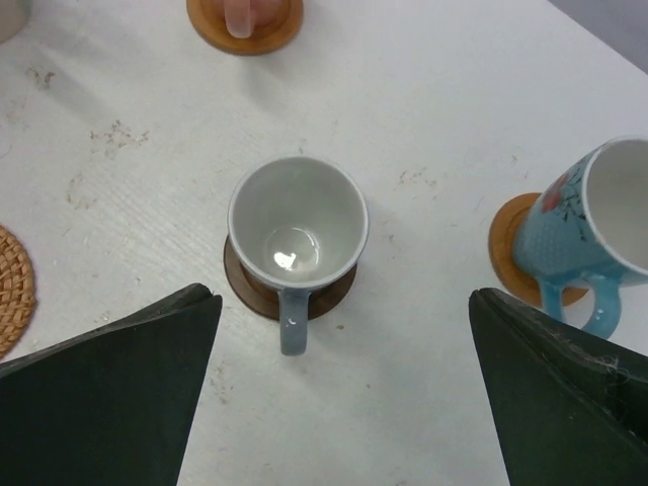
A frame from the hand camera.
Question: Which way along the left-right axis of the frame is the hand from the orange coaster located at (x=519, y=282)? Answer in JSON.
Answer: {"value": "left"}

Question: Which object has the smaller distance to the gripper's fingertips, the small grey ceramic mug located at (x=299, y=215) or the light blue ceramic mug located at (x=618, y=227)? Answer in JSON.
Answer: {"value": "small grey ceramic mug"}

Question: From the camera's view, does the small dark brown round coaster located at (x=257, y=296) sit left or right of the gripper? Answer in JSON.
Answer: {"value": "left"}

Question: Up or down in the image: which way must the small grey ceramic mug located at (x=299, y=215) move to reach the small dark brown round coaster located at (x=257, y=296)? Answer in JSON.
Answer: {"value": "down"}

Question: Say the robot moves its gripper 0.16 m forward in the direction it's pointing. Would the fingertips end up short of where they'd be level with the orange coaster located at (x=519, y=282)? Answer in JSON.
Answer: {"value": false}

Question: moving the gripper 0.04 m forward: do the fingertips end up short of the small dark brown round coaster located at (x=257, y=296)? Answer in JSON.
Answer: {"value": true}

